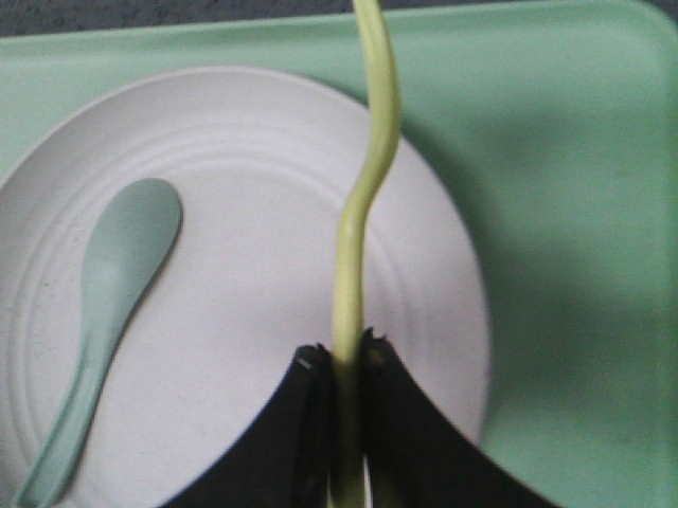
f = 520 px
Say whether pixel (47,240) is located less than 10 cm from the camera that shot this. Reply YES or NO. NO
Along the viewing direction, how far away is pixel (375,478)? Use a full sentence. From the look of it, pixel (375,478) is 6.7 cm from the camera.
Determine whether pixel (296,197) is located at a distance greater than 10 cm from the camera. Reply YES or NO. YES
